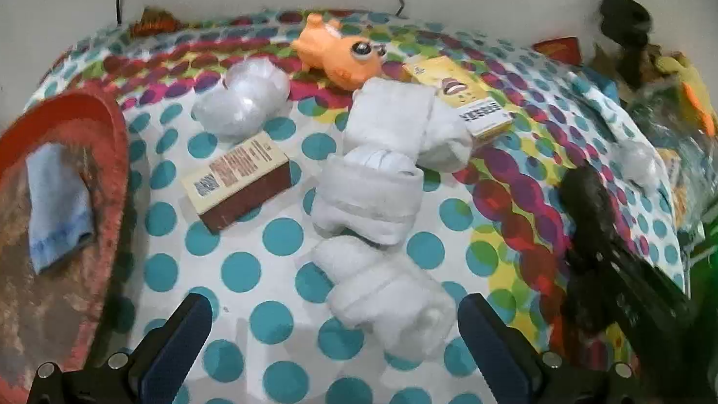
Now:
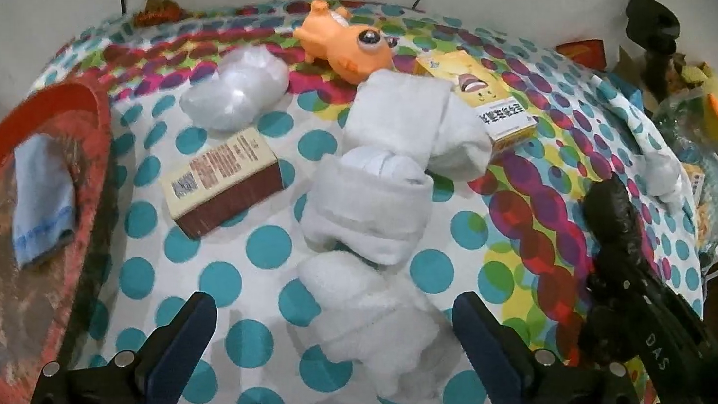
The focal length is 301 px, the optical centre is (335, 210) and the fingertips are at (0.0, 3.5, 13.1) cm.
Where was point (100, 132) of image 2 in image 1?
[116, 139]
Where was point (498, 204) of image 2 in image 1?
[481, 192]
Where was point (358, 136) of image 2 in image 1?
[357, 137]
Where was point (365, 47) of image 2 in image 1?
[358, 58]
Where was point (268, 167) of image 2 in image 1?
[281, 166]
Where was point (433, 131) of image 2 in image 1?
[421, 130]
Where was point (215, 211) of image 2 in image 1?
[234, 207]
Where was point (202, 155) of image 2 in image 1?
[219, 158]
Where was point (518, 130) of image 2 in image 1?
[496, 126]
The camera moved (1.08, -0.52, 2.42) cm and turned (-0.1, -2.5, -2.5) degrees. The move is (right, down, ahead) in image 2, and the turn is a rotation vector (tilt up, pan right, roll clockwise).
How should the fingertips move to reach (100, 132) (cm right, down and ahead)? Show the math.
In image 1: (116, 139)
Lens distortion: too large to triangulate
Depth ≈ 14.6 cm
Right of the camera ≈ -15.2 cm
Down from the camera ≈ -5.1 cm
Offset = (right, down, depth) - fingertips = (-15.2, -5.1, 14.6) - (0.0, 3.5, 13.1) = (-15.2, -8.6, 1.5) cm
Between the fingers? no
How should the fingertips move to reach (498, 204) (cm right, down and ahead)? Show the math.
In image 1: (481, 192)
Lens distortion: too large to triangulate
Depth ≈ 17.0 cm
Right of the camera ≈ 10.4 cm
Down from the camera ≈ -0.4 cm
Offset = (right, down, depth) - fingertips = (10.4, -0.4, 17.0) - (0.0, 3.5, 13.1) = (10.4, -3.9, 3.9) cm
Between the fingers? no
